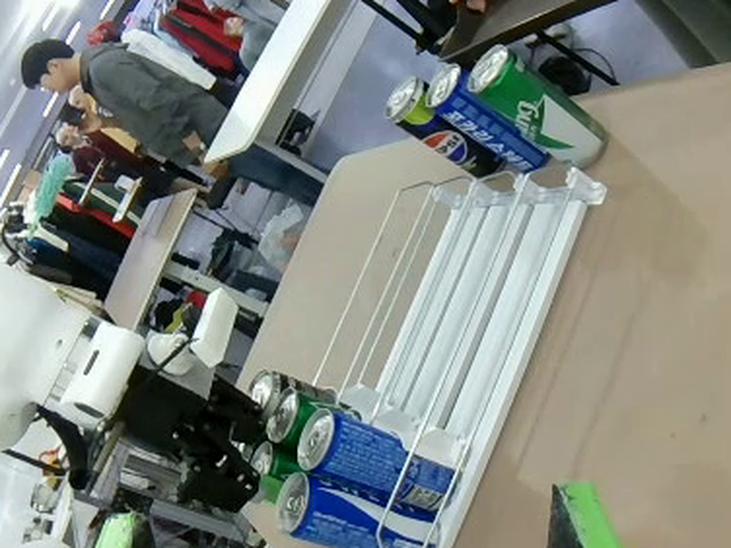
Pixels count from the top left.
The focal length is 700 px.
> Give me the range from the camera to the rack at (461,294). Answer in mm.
707
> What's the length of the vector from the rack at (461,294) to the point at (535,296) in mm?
113
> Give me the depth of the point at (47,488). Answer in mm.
2690
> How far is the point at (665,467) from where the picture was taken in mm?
422
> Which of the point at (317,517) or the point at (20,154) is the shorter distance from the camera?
point at (317,517)
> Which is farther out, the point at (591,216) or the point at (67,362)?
point at (591,216)
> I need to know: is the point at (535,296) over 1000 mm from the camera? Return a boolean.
false
